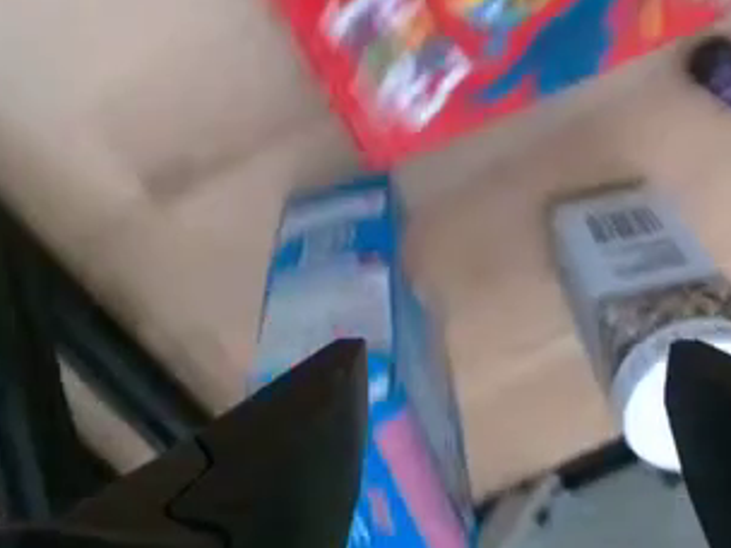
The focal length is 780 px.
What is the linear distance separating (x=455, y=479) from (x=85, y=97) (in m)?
0.179

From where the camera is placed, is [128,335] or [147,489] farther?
[128,335]

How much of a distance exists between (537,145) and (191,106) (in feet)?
0.411

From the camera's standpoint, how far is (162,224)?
30.3 centimetres

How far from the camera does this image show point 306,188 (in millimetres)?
295

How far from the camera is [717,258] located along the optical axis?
31.0 centimetres

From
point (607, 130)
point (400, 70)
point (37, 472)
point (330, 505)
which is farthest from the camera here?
point (607, 130)

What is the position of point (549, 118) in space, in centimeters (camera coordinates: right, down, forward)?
(6.8, -5.7, 27.9)

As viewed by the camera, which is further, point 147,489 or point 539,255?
point 539,255

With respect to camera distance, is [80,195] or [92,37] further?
[80,195]

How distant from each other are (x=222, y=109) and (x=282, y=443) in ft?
0.722

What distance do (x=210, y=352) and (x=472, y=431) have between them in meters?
0.122

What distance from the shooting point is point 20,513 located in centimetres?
26.0

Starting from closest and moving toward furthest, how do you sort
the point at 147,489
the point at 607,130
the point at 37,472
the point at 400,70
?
the point at 147,489, the point at 400,70, the point at 37,472, the point at 607,130

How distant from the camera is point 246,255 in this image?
0.310 metres

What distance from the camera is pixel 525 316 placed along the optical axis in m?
0.325

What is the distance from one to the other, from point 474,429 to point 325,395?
28.0 centimetres

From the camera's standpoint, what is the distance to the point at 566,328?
0.328 m

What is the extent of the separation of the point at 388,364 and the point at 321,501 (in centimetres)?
10.4

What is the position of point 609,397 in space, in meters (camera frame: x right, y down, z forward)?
(0.073, 0.037, 0.226)

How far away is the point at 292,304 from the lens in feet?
0.724

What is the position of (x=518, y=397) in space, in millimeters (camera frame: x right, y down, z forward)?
(69, 56, 348)

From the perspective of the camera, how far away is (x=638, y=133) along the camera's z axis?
28.2cm
